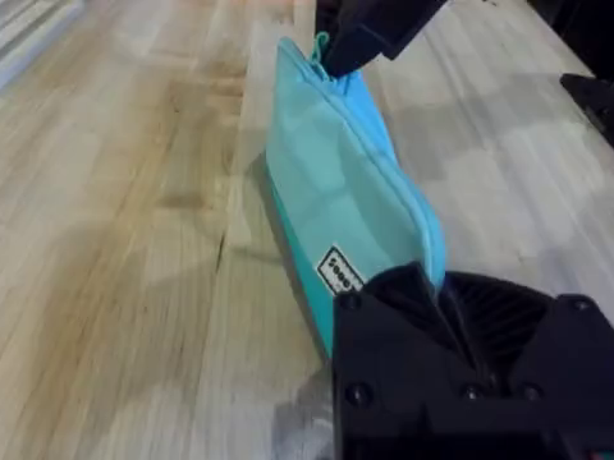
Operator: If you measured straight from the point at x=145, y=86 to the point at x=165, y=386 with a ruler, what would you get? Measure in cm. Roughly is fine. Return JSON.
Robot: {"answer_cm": 28}
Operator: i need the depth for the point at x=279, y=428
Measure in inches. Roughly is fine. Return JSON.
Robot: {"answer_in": 9}
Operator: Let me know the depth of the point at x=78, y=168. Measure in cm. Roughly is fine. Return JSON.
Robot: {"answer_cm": 32}
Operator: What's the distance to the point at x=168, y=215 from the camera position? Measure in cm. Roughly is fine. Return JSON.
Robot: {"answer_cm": 31}
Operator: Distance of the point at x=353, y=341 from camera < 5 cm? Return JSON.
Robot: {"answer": false}
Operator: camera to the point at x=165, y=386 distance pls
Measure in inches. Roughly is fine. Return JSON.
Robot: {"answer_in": 9}
